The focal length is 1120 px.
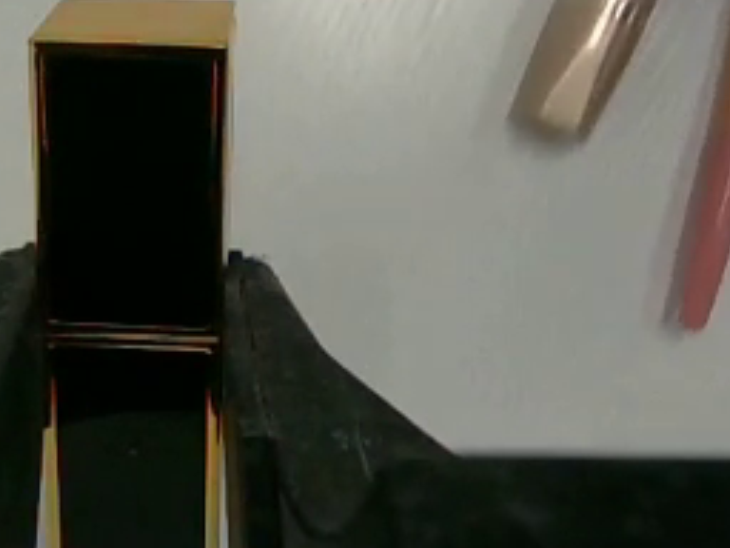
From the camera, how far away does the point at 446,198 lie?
0.294 meters

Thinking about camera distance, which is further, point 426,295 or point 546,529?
point 426,295

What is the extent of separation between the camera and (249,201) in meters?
0.291

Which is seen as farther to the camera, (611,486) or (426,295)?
(426,295)

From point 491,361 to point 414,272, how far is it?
0.098 feet

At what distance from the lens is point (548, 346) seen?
11.79 inches

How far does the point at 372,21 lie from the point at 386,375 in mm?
92

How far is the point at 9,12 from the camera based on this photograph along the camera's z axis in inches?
11.12

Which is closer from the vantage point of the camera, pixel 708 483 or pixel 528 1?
pixel 708 483

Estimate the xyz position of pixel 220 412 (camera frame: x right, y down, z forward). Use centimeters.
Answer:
(-1.8, 1.7, 14.2)

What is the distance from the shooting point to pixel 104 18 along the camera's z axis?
0.128 m

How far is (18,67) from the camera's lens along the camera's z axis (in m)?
0.284

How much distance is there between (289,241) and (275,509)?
219 mm

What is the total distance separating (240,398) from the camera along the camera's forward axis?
0.326ft

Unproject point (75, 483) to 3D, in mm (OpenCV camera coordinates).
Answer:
(-38, 27, 144)

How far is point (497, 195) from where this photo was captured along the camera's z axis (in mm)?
294

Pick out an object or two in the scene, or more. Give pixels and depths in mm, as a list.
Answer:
- black-and-gold lipstick (132, 184): 127 mm
- pink spatula (728, 152): 288 mm

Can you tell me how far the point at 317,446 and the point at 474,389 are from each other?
0.710 ft
